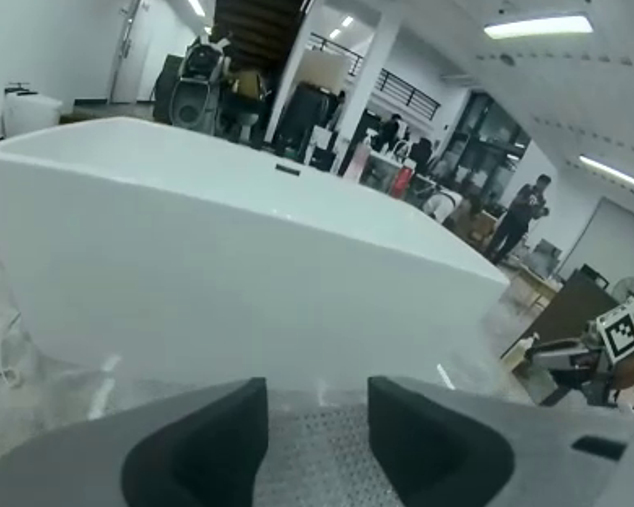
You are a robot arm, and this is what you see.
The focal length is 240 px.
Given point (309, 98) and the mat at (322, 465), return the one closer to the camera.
The mat at (322, 465)
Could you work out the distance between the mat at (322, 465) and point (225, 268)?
0.595 m
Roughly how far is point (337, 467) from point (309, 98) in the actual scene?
3.637 m
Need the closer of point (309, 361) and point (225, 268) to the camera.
Point (225, 268)
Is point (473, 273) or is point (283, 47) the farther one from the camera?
Point (283, 47)
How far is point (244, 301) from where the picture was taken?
0.529 m
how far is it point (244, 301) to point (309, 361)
0.314 m
